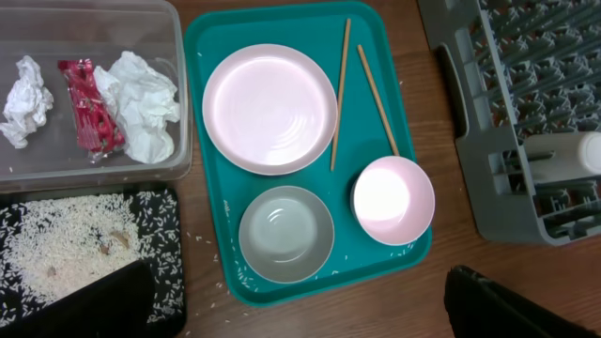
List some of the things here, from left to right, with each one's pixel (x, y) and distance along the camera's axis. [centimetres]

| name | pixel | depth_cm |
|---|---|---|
| crumpled white tissue | [28, 101] | 35.1 |
| clear plastic bin | [48, 32] | 34.5 |
| red plastic wrapper | [98, 132] | 36.8 |
| crumpled white tissue | [140, 99] | 37.9 |
| pink plate | [269, 109] | 43.6 |
| gray bowl | [286, 234] | 42.1 |
| teal tray | [315, 30] | 46.5 |
| pink bowl | [392, 198] | 44.6 |
| gray dish rack | [515, 70] | 51.5 |

